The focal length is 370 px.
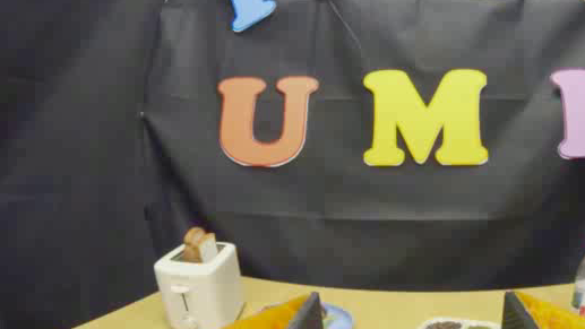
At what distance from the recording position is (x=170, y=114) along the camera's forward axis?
1226 millimetres

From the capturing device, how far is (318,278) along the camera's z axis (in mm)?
1069

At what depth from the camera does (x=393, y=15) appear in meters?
1.029

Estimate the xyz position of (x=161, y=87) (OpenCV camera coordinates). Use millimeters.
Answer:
(-497, -293, 1239)

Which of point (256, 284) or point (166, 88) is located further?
point (166, 88)

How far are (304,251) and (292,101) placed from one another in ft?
1.716

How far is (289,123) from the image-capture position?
1.122m

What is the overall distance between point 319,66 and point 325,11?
0.222 metres

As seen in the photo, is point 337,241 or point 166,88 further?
point 166,88

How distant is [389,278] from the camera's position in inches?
39.30

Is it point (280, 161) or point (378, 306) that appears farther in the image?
point (280, 161)

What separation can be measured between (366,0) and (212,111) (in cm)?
65.5

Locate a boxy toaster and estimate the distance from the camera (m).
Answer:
(199, 286), 0.614 m

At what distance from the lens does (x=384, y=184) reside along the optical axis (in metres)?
1.018

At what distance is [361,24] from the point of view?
1062mm

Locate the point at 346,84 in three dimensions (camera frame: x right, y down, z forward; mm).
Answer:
(157, -277, 1072)

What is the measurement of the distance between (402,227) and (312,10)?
2.766 feet

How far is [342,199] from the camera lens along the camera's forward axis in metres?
1.055
